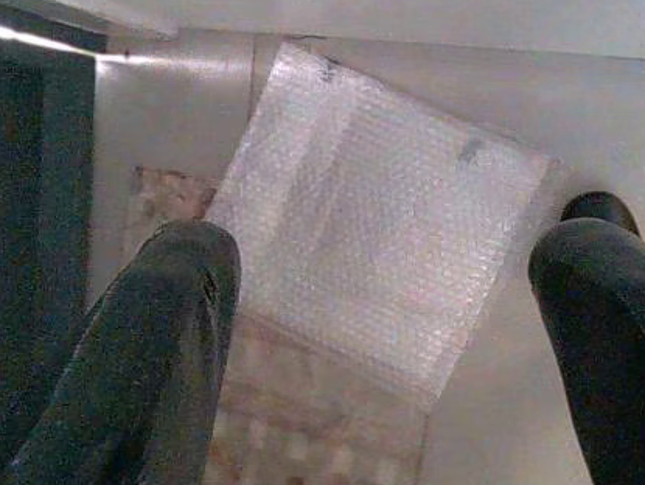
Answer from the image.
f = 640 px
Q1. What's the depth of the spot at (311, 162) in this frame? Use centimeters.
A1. 65.7 centimeters.

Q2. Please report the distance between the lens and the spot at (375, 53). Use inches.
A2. 24.6 inches.

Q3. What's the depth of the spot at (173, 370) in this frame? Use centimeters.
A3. 6.7 centimeters.

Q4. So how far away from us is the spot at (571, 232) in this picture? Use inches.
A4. 3.8 inches.

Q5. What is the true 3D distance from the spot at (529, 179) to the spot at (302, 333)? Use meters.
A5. 0.284 meters.

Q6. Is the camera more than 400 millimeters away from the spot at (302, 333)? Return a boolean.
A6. True

